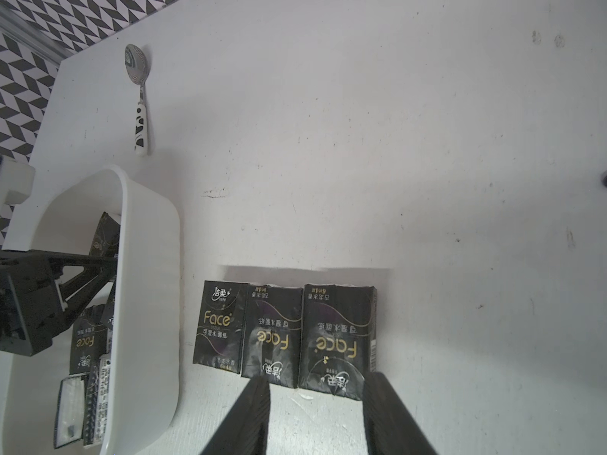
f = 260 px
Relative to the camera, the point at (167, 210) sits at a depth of 0.24 meters.
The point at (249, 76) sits 0.27 meters from the camera.
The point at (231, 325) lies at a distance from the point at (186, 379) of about 0.08 meters.
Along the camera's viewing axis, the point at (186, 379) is 0.21 meters out.
